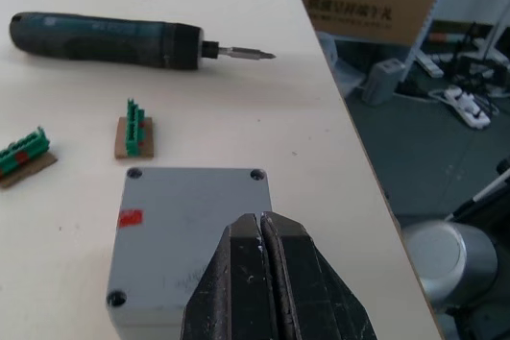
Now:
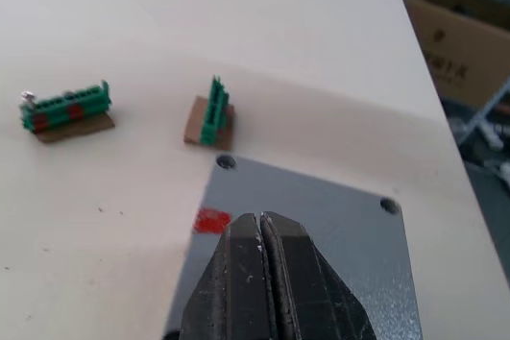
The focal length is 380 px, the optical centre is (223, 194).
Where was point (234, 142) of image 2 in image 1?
[157, 148]
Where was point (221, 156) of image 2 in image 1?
[132, 168]
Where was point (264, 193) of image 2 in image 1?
[163, 188]
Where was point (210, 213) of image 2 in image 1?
[127, 212]
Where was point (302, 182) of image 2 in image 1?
[190, 173]
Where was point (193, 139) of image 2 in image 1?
[123, 154]
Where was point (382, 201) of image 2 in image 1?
[252, 172]
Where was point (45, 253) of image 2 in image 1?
[25, 270]
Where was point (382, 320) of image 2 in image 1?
hidden
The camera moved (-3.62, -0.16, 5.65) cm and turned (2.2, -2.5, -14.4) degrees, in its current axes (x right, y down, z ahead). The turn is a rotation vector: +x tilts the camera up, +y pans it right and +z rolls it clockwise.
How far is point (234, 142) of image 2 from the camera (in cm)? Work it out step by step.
In image 1: (157, 148)
Lens distortion: small
Without the rotation = (157, 148) rotated by (-2.2, 2.5, 14.4) degrees = (186, 150)
Disparity in x = 186 - 234 = -48 px
Pixels from centre = 186 - 223 = -37 px
Depth = (focal length * move right - pixels from centre * move ahead) / disparity = (380 * (-3.62) - (-37) * 5.65) / (-48) = (-1375.6 - (-209.05)) / (-48) = -1166.55 / (-48) = 24.3 cm
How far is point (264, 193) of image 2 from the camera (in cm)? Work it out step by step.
In image 1: (163, 188)
Lens distortion: small
Without the rotation = (163, 188) rotated by (-2.2, 2.5, 14.4) degrees = (181, 190)
Disparity in x = 181 - 264 = -83 px
Pixels from centre = 181 - 223 = -42 px
Depth = (focal length * move right - pixels from centre * move ahead) / disparity = (380 * (-3.62) - (-42) * 5.65) / (-83) = (-1375.6 - (-237.3)) / (-83) = -1138.3 / (-83) = 13.7 cm
